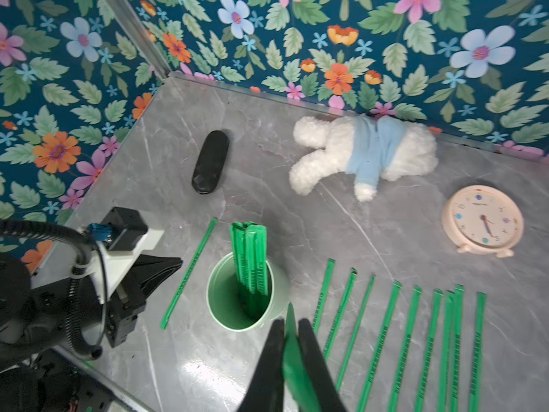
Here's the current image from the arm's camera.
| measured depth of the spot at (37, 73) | 0.53 m |
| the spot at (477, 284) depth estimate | 0.42 m |
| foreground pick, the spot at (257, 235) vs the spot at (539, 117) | the spot at (257, 235) |
